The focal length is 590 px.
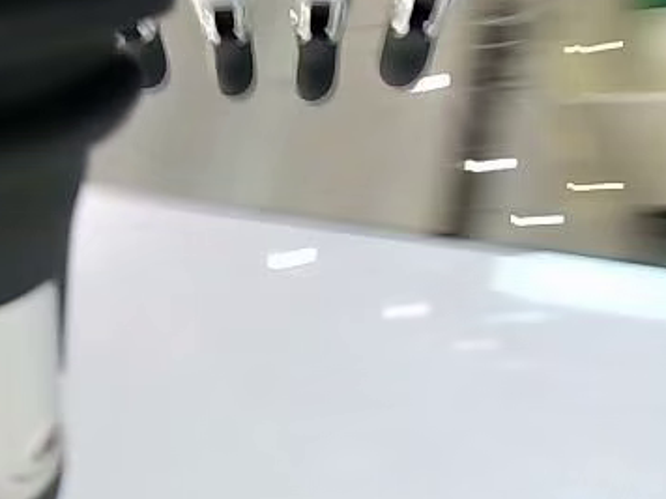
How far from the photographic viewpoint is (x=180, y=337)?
0.76m

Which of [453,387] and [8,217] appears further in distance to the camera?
[453,387]

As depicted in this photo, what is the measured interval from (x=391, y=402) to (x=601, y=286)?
242mm

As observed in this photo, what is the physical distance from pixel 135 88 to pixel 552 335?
0.62 m

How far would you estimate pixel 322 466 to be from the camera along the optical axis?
25.04 inches

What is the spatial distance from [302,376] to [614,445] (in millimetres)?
315

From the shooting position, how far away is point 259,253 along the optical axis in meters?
0.81

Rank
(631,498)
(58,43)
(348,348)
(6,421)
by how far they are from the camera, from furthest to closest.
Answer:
(348,348)
(631,498)
(6,421)
(58,43)

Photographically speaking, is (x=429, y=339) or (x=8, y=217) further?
(x=429, y=339)

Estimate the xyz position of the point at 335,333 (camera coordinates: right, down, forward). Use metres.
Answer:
(0.002, 0.101, 0.719)

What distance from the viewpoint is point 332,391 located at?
67.9 centimetres

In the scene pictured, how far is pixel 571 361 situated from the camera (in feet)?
1.98

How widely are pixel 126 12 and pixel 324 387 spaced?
2.135 feet

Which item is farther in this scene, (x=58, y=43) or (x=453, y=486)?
(x=453, y=486)

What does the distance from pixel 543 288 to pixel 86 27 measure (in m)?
0.65

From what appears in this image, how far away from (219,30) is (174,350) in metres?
0.64

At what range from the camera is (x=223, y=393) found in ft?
2.31

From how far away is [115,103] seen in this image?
0.206ft

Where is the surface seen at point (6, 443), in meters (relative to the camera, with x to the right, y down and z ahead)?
(-0.045, 0.027, 0.077)

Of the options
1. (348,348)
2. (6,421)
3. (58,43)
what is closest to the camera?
(58,43)

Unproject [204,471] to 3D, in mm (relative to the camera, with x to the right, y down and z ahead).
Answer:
(-144, 248, 654)

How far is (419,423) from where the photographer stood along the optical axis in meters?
0.64

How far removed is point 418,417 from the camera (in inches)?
25.12
